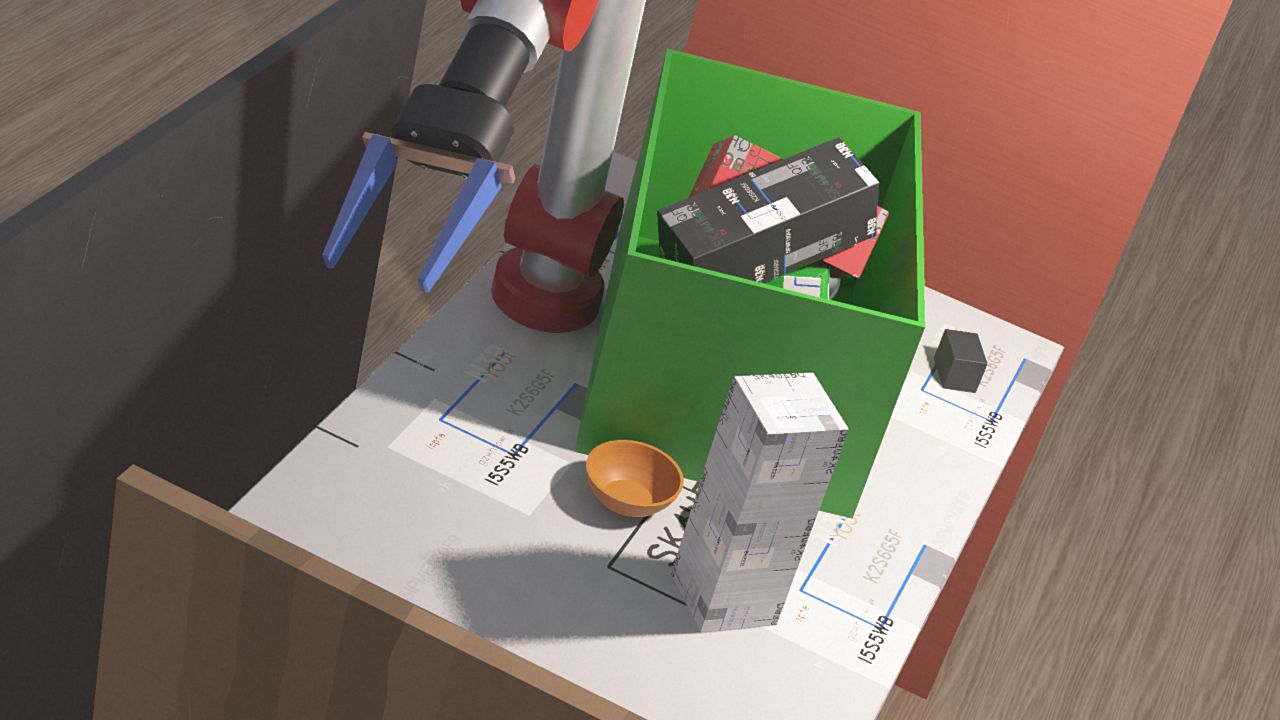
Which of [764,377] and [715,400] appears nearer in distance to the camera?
[764,377]

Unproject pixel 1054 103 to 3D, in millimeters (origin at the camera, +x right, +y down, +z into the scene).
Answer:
(464, -287, 2333)

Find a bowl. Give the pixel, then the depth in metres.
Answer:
(633,477), 1.862 metres

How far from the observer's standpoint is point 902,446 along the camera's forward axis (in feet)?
6.562

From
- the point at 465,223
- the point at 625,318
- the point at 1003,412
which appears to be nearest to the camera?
the point at 465,223

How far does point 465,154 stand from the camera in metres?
1.543

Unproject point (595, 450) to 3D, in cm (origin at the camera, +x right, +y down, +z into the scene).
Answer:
(-3.9, 8.0, 183.8)

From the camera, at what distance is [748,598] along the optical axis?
172.3 centimetres

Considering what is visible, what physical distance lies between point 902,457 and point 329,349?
0.826m

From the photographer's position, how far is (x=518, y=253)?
6.730 feet

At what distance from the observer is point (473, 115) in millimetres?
1541

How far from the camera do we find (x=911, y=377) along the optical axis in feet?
6.876

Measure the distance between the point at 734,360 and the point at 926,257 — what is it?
2.445 ft

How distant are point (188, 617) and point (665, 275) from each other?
0.489m

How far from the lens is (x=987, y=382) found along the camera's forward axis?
211.9 centimetres

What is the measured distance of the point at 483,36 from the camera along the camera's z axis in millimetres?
1585

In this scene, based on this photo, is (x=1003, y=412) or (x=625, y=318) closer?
(x=625, y=318)

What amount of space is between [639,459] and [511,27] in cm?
44.9
